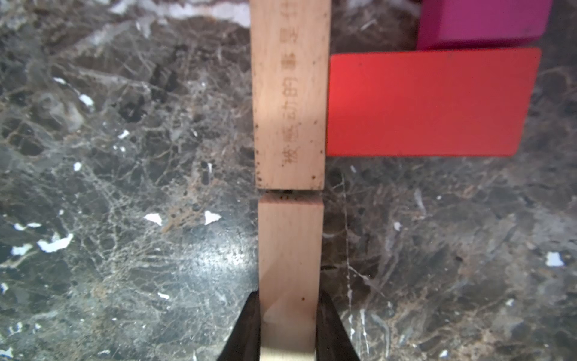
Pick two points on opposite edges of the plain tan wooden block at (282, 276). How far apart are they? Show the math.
Physical span: about 2.4 cm
Edges: (259, 276), (319, 276)
Span in the image = 319 - 259 = 60 px
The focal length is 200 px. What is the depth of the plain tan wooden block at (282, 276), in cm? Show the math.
Distance from the camera = focal length * physical span / span in the image = 200 * 2.4 / 60 = 8.0 cm
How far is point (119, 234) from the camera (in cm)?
10.0
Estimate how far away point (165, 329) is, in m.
0.11
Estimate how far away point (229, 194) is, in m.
0.09
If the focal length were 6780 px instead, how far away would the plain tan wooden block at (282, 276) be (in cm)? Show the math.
Distance from the camera = focal length * physical span / span in the image = 6780 * 2.4 / 60 = 271.2 cm
